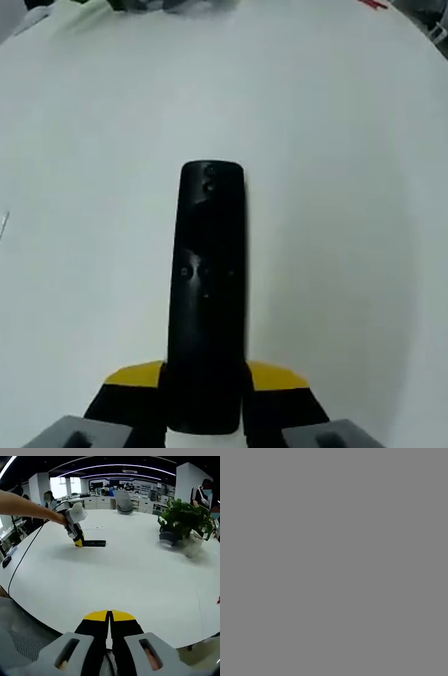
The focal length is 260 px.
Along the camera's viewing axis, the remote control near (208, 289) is 4.6 inches out.
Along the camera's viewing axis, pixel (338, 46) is 9.4 inches out.
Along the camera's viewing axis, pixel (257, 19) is 10.2 inches out.
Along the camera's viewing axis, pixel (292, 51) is 8.9 inches out.
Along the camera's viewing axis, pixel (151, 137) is 7.2 inches out.
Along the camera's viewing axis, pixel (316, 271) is 5.7 inches out.
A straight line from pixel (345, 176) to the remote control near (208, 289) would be 5.0 inches long.
